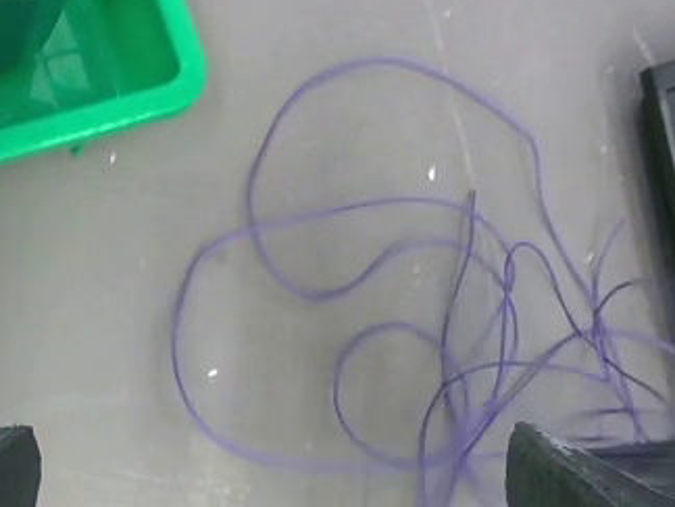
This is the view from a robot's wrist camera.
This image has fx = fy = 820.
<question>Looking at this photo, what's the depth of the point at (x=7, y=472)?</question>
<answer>12.7cm</answer>
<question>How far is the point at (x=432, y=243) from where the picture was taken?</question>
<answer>43.9cm</answer>
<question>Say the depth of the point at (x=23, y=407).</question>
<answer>33.1cm</answer>
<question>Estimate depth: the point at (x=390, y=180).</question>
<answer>43.3cm</answer>
